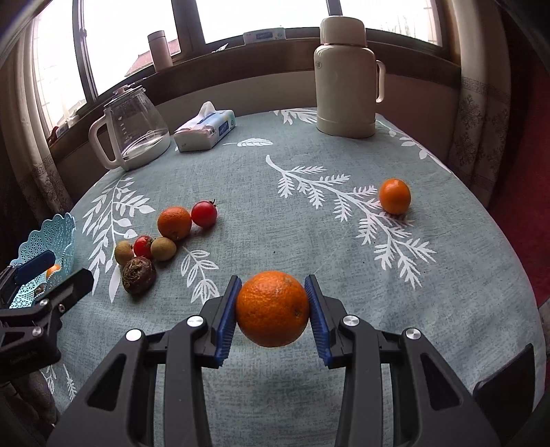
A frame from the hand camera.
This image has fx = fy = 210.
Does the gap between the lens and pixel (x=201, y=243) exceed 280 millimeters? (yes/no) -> No.
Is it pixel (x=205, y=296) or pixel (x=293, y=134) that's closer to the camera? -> Pixel (x=205, y=296).
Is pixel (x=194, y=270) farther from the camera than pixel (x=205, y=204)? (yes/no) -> No.
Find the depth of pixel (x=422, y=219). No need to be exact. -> 191 millimeters.
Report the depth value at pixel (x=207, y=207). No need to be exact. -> 225 millimeters.
